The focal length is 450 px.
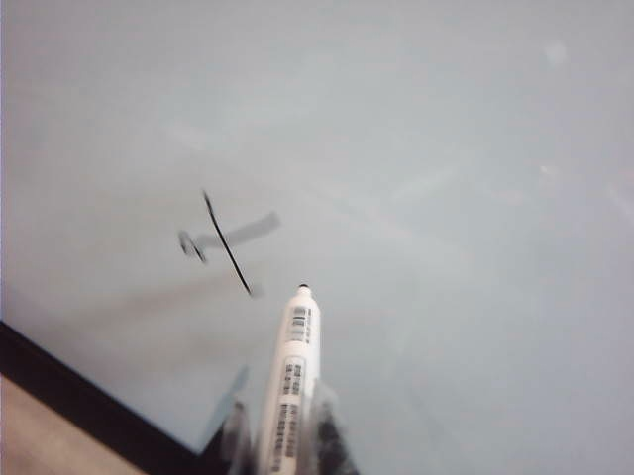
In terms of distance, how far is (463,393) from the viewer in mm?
255

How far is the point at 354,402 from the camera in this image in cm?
28.0

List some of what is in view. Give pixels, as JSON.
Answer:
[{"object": "pen", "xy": [290, 377]}]

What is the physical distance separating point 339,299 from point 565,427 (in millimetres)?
141

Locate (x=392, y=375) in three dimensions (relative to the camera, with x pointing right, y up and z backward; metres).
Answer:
(0.041, -0.082, -0.266)

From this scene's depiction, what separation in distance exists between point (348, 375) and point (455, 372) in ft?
0.207

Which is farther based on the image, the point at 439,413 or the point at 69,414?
the point at 69,414

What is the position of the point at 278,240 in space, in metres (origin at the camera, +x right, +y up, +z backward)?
(-0.028, -0.003, -0.290)

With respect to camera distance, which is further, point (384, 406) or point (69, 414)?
point (69, 414)

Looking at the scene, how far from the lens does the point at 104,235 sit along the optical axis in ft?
1.061

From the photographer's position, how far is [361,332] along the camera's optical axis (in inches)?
10.72

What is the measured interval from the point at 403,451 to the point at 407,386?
47 mm

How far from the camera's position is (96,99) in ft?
1.075

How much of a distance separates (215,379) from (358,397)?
11.3 cm

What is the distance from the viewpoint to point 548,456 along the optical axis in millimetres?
246

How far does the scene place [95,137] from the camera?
318 mm

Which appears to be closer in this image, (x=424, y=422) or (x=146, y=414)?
(x=424, y=422)

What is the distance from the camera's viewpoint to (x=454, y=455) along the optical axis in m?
0.266
